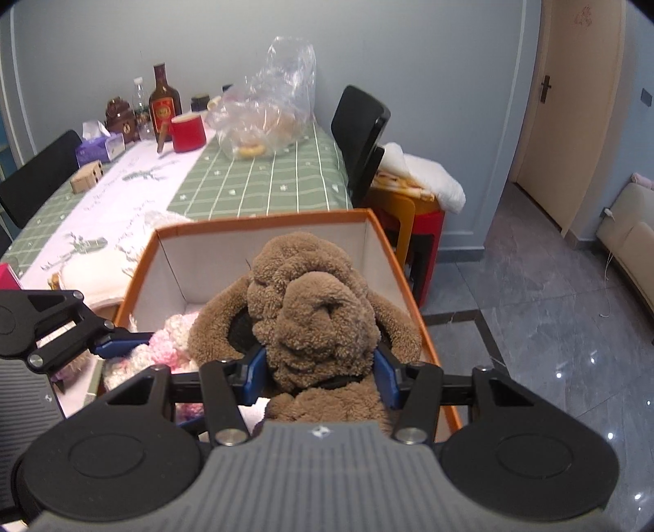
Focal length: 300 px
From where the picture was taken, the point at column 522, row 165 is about 2140 millimetres away.
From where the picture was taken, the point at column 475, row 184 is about 1212 millimetres away.
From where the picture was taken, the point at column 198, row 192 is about 545 millimetres away.
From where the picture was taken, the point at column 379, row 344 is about 139 millimetres away.
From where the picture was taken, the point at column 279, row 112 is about 584 millimetres away.
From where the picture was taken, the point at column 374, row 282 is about 288 millimetres away.
